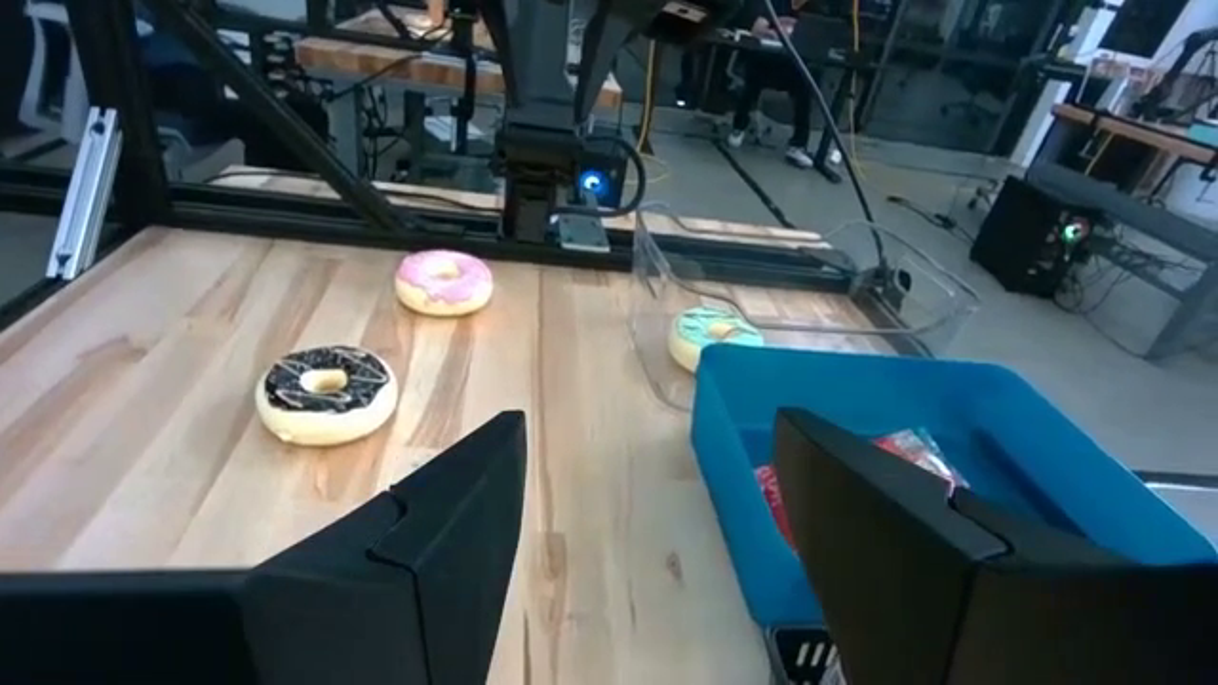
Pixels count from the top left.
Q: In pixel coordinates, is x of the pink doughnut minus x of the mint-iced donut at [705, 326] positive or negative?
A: negative
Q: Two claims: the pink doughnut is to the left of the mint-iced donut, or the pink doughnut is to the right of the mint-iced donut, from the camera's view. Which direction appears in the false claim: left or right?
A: right
